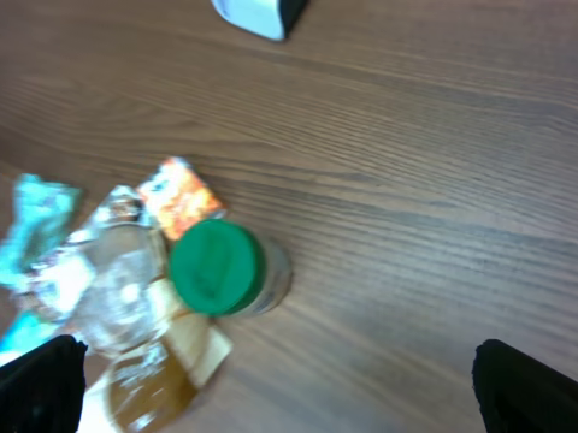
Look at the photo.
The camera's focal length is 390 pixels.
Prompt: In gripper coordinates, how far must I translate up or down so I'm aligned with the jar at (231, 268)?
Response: 2.7 in down

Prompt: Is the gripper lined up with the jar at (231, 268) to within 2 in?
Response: nope

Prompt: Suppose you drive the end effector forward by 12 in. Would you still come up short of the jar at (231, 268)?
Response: nope

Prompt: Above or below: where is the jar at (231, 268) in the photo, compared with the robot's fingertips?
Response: above

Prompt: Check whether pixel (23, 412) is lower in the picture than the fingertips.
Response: yep

